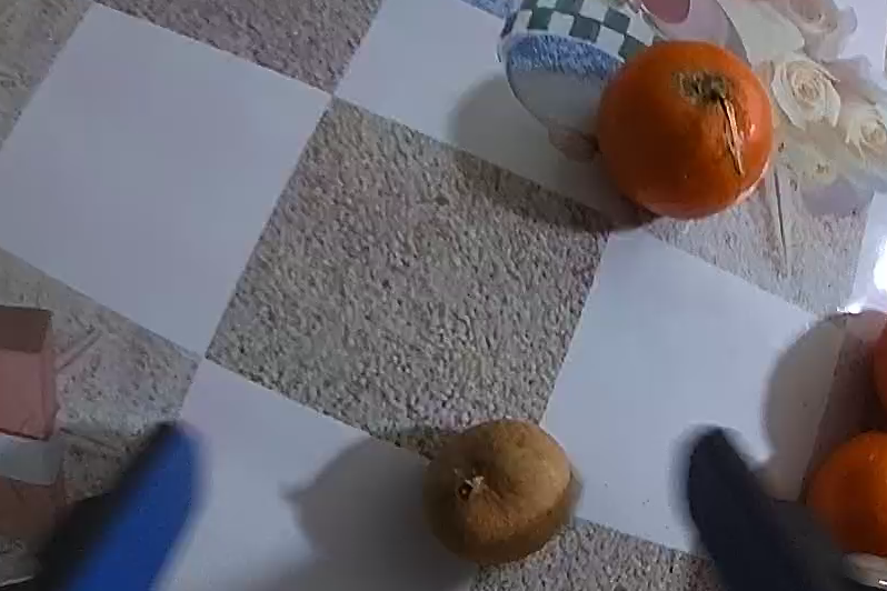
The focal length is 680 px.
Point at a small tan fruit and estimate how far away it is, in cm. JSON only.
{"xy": [499, 488], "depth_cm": 10.7}
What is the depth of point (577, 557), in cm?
12.6
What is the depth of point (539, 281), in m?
0.139
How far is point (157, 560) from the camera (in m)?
0.087
